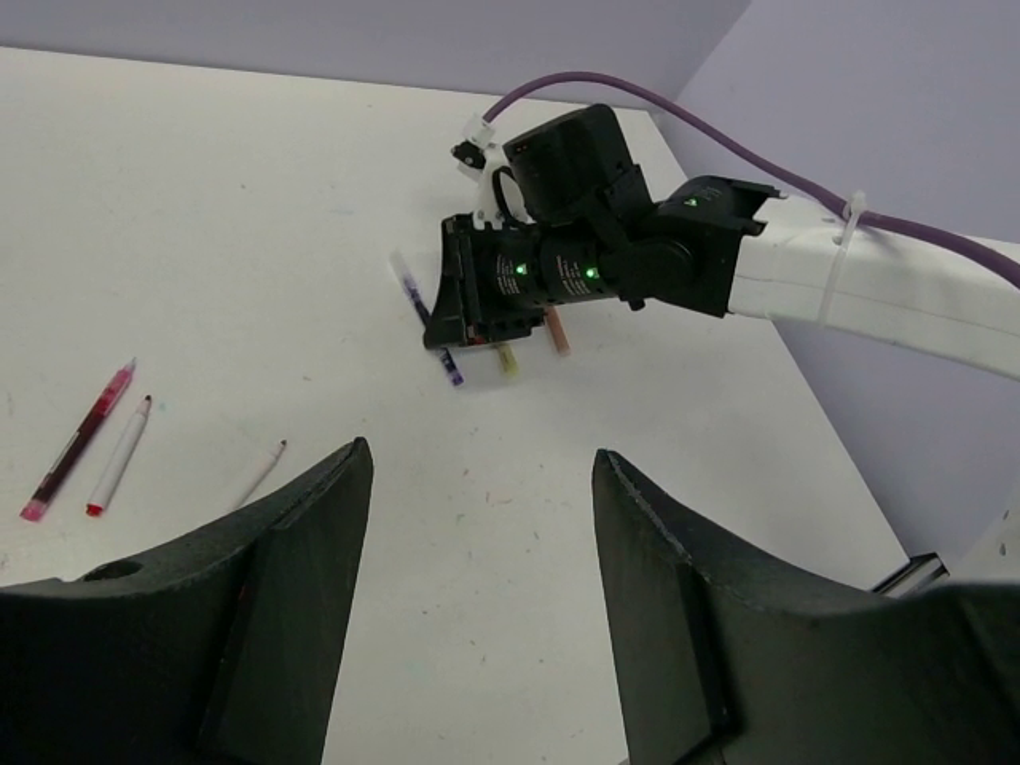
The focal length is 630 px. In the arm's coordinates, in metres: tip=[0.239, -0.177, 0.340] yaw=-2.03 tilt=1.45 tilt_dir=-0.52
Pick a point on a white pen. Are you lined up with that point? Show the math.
White pen: pixel (120, 455)
Spot straight below the gripper: (273, 653)
Error right in the image ≈ -0.122 m
Error up in the image ≈ 0.111 m
Image right, in the arm's axes = (cos(yaw), sin(yaw)) = (cos(-2.03), sin(-2.03)) = (-0.443, -0.896)
Image up, in the arm's axes = (-sin(yaw), cos(yaw)) = (0.896, -0.443)
Move = error right × image right + error up × image up = -0.122 × (-0.443, -0.896) + 0.111 × (0.896, -0.443) = (0.154, 0.060) m
Goal = tip + move = (0.239, -0.177) + (0.154, 0.060) = (0.393, -0.117) m
Distance to move = √(0.154² + 0.060²) = 0.165 m
Lined up (within 0.02 m)? 0.165 ≥ 0.02, so no
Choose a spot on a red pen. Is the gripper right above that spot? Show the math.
Red pen: pixel (77, 442)
Spot straight below the gripper: (273, 653)
Error right in the image ≈ -0.148 m
Error up in the image ≈ 0.113 m
Image right, in the arm's axes = (cos(yaw), sin(yaw)) = (cos(-2.03), sin(-2.03)) = (-0.443, -0.896)
Image up, in the arm's axes = (-sin(yaw), cos(yaw)) = (0.896, -0.443)
Move = error right × image right + error up × image up = -0.148 × (-0.443, -0.896) + 0.113 × (0.896, -0.443) = (0.167, 0.083) m
Goal = tip + move = (0.239, -0.177) + (0.167, 0.083) = (0.406, -0.094) m
Distance to move = √(0.167² + 0.083²) = 0.186 m
Lined up (within 0.02 m)? 0.186 ≥ 0.02, so no
